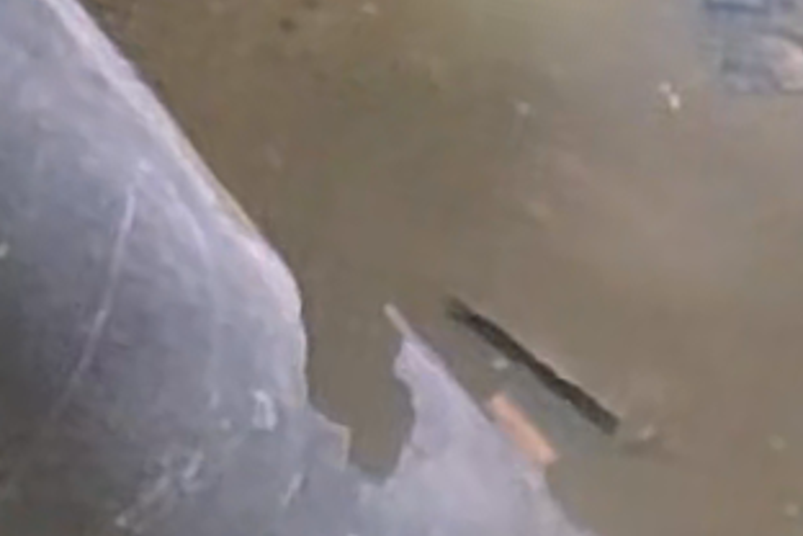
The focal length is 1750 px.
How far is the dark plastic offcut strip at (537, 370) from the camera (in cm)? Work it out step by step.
Edges: (447, 299), (618, 430)
Real size ≈ 7.3 cm
Size in pixels = √((618 − 447)² + (430 − 299)²) = 215 px
Depth = focal length × real size ÷ size in pixels = 1750 × 7.3 ÷ 215 = 59.4 cm
